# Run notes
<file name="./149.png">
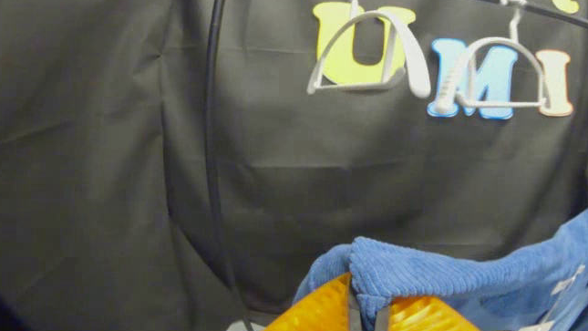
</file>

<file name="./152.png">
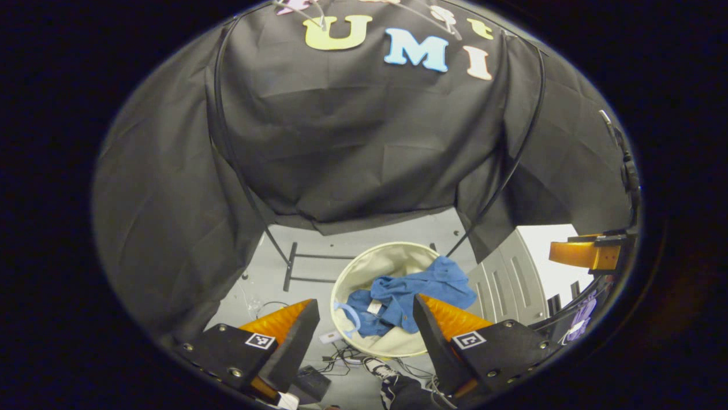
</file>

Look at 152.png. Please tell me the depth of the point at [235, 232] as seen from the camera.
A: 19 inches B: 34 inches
B: 34 inches
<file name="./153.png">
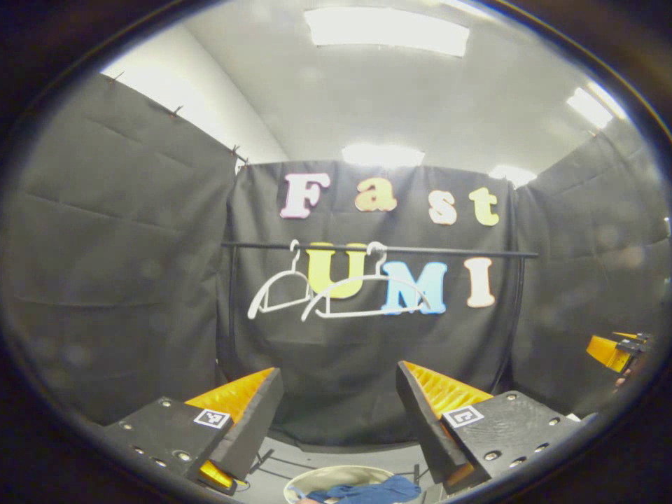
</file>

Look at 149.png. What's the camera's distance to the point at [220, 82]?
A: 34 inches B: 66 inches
A: 34 inches
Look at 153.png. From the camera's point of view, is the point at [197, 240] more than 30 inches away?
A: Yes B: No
A: Yes
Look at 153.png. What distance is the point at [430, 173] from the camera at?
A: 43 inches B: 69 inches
A: 43 inches
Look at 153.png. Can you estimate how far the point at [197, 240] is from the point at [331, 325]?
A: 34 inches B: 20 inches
A: 34 inches
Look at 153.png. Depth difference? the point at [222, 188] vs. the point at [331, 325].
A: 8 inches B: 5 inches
A: 8 inches
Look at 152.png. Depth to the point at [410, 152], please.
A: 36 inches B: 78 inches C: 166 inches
A: 36 inches
